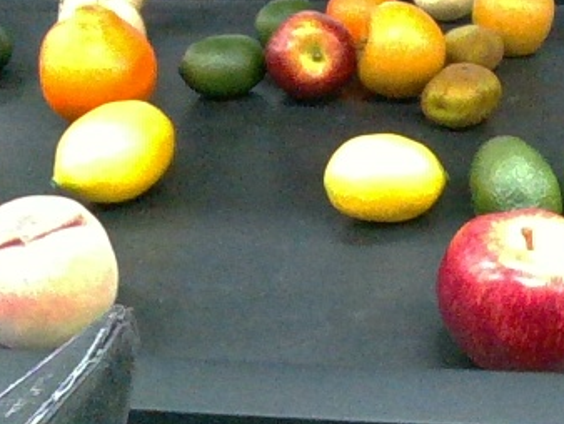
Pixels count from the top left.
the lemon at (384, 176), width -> I'd put it at 8.3 cm.
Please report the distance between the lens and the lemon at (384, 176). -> Close to 43.8 cm.
